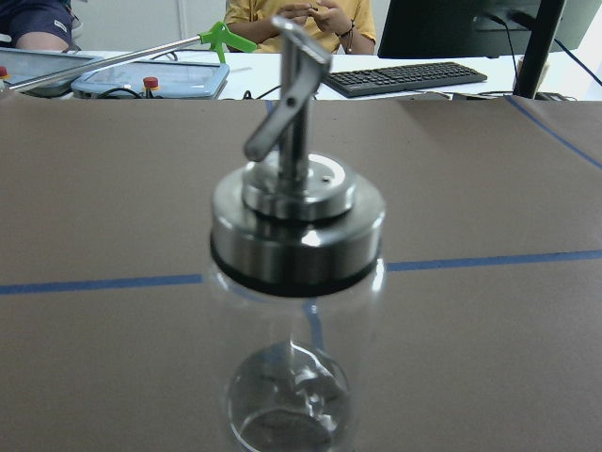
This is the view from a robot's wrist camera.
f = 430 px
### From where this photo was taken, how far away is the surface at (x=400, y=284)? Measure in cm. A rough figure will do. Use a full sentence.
Measured from the camera, the surface at (x=400, y=284) is 34 cm away.

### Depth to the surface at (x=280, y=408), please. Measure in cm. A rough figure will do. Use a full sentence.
The depth of the surface at (x=280, y=408) is 19 cm.

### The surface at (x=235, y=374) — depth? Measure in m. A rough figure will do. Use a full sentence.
The estimated depth of the surface at (x=235, y=374) from the camera is 0.18 m.

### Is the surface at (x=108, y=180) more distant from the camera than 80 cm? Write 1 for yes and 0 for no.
0

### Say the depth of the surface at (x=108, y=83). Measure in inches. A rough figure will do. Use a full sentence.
In this image, the depth of the surface at (x=108, y=83) is roughly 36 in.

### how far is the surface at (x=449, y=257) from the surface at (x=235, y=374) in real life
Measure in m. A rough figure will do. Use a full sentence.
The vector from the surface at (x=235, y=374) to the surface at (x=449, y=257) has a length of 0.25 m.

